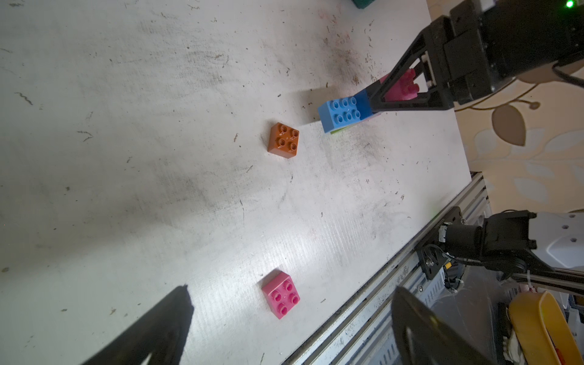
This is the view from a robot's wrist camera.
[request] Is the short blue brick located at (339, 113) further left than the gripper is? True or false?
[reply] false
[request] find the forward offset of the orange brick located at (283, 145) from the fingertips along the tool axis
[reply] 174 mm
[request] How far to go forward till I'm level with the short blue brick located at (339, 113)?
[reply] 194 mm
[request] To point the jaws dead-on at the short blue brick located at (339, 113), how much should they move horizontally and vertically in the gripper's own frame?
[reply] 60 mm right, 47 mm up
